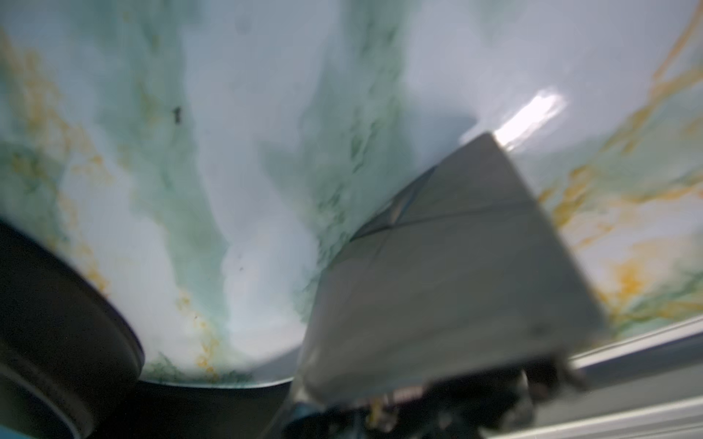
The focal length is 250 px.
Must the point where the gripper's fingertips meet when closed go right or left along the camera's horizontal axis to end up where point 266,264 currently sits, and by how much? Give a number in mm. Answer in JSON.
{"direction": "left", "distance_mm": 38}

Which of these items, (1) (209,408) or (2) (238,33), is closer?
(2) (238,33)

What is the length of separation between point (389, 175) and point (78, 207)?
125 millimetres

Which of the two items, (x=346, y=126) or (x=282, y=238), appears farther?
(x=282, y=238)

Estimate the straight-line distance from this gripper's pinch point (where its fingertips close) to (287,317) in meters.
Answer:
0.037

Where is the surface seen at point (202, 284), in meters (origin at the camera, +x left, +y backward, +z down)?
(0.071, -0.107, 0.028)

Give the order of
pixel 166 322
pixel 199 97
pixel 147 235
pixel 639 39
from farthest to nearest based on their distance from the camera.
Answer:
pixel 166 322
pixel 147 235
pixel 199 97
pixel 639 39

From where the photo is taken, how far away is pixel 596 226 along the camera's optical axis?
0.213 ft

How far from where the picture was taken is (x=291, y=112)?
0.064 metres

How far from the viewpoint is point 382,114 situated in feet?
0.199

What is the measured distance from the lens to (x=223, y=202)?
0.272ft

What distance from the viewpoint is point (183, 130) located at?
73 mm

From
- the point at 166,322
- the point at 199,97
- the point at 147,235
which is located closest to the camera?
the point at 199,97

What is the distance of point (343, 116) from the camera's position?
62 millimetres

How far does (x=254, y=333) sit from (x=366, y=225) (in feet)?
0.278

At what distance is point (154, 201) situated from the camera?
3.49 inches

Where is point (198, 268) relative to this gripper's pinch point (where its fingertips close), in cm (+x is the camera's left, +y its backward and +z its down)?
(7.0, -0.7, -3.0)

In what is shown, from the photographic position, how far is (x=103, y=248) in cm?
10.7

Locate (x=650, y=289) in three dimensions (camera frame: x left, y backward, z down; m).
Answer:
(-0.082, -0.071, 0.020)

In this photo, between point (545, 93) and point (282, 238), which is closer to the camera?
point (545, 93)

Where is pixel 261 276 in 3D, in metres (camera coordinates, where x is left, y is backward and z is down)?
(0.041, -0.097, 0.023)

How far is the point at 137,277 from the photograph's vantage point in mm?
113

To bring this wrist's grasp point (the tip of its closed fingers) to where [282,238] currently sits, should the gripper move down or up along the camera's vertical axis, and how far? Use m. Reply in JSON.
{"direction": "up", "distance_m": 0.043}

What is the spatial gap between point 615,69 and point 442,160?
36 mm

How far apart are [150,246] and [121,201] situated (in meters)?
0.019

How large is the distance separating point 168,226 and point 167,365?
0.112m

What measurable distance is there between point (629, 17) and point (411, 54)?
40mm
